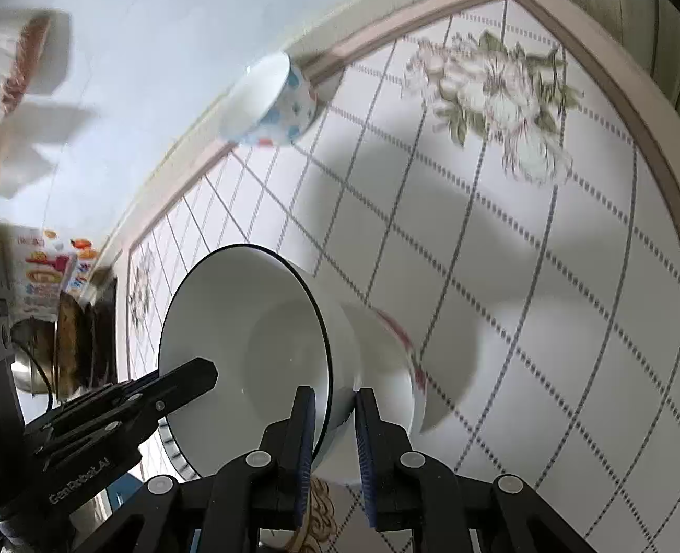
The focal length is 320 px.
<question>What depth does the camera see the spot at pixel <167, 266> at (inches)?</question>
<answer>18.8 inches</answer>
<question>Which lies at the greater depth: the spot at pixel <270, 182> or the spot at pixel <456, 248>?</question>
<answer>the spot at pixel <270, 182></answer>
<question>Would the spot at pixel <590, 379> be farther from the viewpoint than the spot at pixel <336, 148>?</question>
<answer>nope</answer>
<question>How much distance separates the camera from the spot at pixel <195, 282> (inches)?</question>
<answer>6.1 inches</answer>
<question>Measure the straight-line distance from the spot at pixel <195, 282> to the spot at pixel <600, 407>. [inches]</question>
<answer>9.5 inches</answer>
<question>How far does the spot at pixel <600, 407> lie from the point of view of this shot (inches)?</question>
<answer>5.3 inches</answer>
